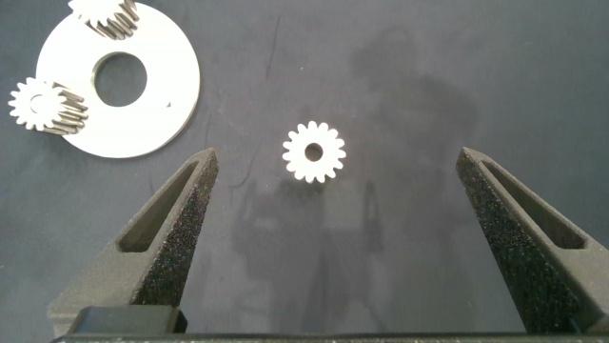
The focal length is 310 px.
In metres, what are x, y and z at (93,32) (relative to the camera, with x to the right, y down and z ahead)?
(-0.186, -0.121, 0.265)

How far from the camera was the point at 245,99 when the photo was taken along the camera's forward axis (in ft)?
0.910

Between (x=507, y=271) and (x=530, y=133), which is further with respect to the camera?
(x=530, y=133)

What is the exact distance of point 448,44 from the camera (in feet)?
0.934

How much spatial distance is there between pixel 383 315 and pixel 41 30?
1.306ft

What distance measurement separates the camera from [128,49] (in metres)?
0.267

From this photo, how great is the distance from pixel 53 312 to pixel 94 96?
0.851ft

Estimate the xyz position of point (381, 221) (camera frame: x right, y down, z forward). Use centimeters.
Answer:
(6.5, 4.4, 27.7)

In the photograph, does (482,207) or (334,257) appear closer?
(482,207)

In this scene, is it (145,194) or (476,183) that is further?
(145,194)

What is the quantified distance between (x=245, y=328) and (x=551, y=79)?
360 millimetres

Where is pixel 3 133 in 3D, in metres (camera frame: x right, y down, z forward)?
(-0.269, -0.034, 0.271)

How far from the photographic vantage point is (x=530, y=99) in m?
0.285

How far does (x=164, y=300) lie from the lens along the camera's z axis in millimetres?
79

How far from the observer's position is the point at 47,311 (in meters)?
0.265

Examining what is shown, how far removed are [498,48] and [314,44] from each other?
17.2 cm

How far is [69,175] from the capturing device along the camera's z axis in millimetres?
271

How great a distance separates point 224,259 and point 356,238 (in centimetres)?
11.8

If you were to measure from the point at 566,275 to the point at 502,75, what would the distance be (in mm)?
272

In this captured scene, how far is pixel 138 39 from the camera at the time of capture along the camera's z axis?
0.268m

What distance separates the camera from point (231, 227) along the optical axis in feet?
0.896
